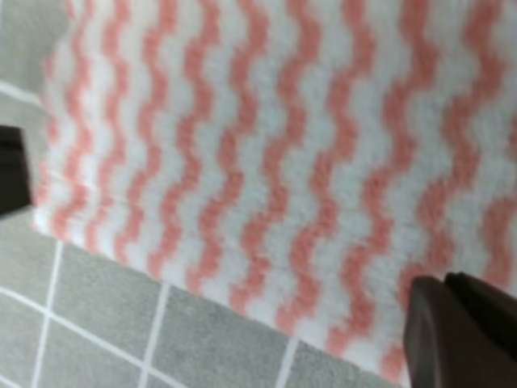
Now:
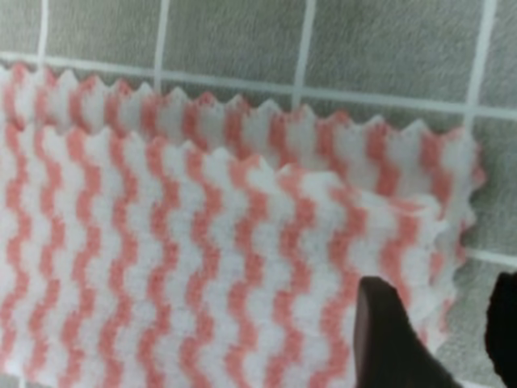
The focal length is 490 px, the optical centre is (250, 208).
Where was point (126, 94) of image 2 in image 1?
out of view
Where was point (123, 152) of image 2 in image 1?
[353, 15]
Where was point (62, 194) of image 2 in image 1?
[257, 67]
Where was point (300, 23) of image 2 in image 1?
out of view
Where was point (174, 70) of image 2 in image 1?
out of view
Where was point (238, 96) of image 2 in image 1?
out of view
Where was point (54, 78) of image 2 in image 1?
out of view
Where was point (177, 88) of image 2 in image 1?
out of view
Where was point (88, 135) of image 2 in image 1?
out of view
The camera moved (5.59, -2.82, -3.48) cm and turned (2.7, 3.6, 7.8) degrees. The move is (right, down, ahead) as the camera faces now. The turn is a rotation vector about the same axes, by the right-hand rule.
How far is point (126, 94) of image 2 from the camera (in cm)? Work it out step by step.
In image 1: out of view, so can't triangulate
Estimated depth ≈ 16.7 cm
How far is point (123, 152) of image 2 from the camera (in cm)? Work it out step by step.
In image 1: (353, 15)
Lens distortion: small
Without the rotation = (353, 15) rotated by (-2.7, -3.6, -7.8) degrees = (295, 33)
Disparity in x = 295 − 123 = 172 px
Pixels from centre = 295 − 250 = 45 px
Depth = (focal length × move right − pixels from centre × move ahead) / disparity = (490 × 5.59 − 45 × (-3.48)) / 172 = (2739.1 − (-156.6)) / 172 = 2895.7 / 172 = 16.8 cm
